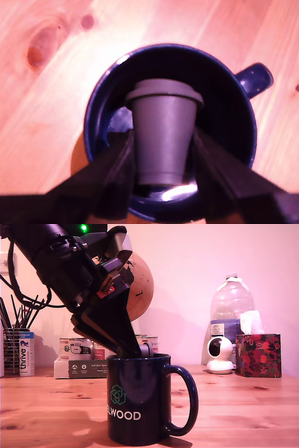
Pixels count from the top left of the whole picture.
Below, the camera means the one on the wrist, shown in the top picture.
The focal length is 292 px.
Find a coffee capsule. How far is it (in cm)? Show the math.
Pixel: (163, 132)
Opposite edges: (164, 78), (164, 186)
Size in pixels = 186 − 78 = 108 px
True size ≈ 4.2 cm
Distance from the camera = focal length × true size ÷ size in pixels = 292 × 4.2 ÷ 108 = 11.4 cm
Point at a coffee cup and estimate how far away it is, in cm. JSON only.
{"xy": [98, 110], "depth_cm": 14.1}
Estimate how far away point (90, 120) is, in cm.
13.0
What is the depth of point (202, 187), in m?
0.109
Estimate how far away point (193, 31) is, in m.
0.254
